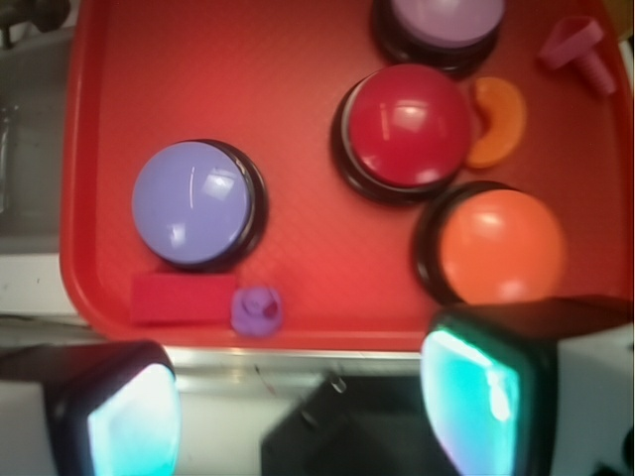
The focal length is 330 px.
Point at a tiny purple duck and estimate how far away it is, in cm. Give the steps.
Pixel: (257, 311)
Edges: (231, 311), (281, 311)
Size in pixels = 281 - 231 = 50 px
Real size ~ 2.9 cm
Distance = focal length * real size / size in pixels = 330 * 2.9 / 50 = 19.1 cm
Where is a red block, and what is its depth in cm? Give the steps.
Pixel: (185, 297)
Edges: (131, 298), (231, 299)
Size in pixels = sqrt((231 - 131)**2 + (299 - 298)**2) = 100 px
Real size ~ 6.0 cm
Distance = focal length * real size / size in pixels = 330 * 6.0 / 100 = 19.8 cm
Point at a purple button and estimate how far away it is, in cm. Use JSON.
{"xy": [190, 202], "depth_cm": 18.2}
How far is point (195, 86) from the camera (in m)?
0.22
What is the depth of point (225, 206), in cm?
18.4
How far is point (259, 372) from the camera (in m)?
0.20
